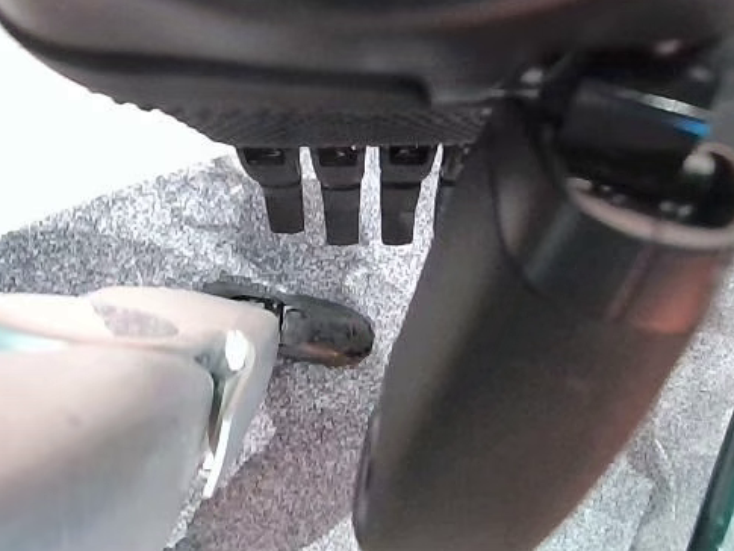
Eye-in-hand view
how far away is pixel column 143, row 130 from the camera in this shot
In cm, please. It's about 47.4 cm away.
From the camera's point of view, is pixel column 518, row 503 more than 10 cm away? no
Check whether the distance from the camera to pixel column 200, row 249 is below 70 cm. yes
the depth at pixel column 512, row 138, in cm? Pixel column 512, row 138 sits about 5.8 cm away.
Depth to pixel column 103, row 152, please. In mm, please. Somewhere near 467 mm.
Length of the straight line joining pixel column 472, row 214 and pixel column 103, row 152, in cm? approx 51.0 cm
